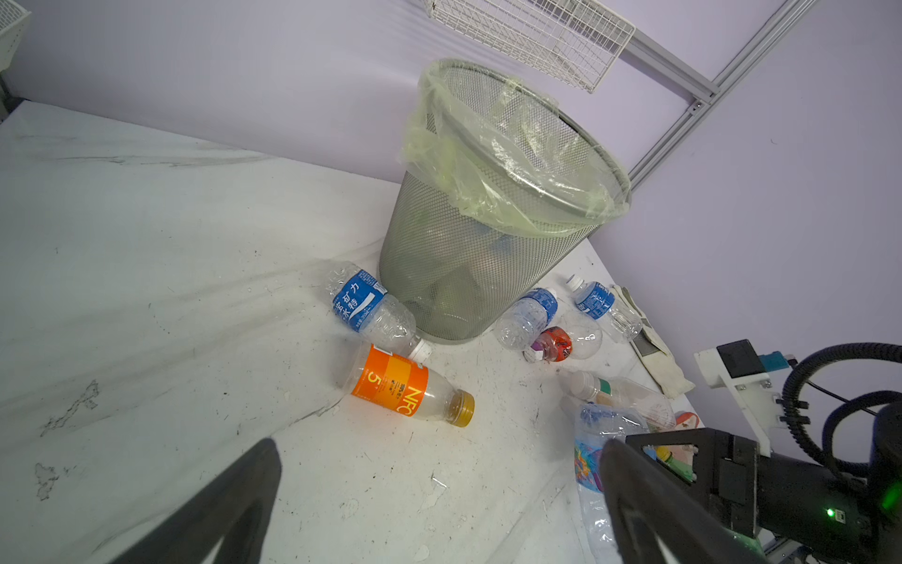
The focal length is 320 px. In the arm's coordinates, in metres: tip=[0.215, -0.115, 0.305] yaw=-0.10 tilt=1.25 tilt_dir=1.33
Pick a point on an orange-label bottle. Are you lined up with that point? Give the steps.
Orange-label bottle: at (392, 382)
Where the gripper would land if lowered straight down: (309, 555)
Error right in the picture: about 0.045 m
Error up in the picture: about 0.136 m
Picture right, in the arm's axes = (cos(yaw), sin(yaw)) = (cos(-0.10), sin(-0.10)) = (0.995, -0.100)
Picture up, in the arm's axes = (-sin(yaw), cos(yaw)) = (0.100, 0.995)
Move = error right * picture right + error up * picture up = 0.045 * (0.995, -0.100) + 0.136 * (0.100, 0.995) = (0.058, 0.131) m
Target = tip + move = (0.215, -0.115) + (0.058, 0.131) = (0.273, 0.016) m
Distance to move = sqrt(0.058^2 + 0.131^2) = 0.143 m
Lined up (within 0.02 m)? 0.143 >= 0.02, so no
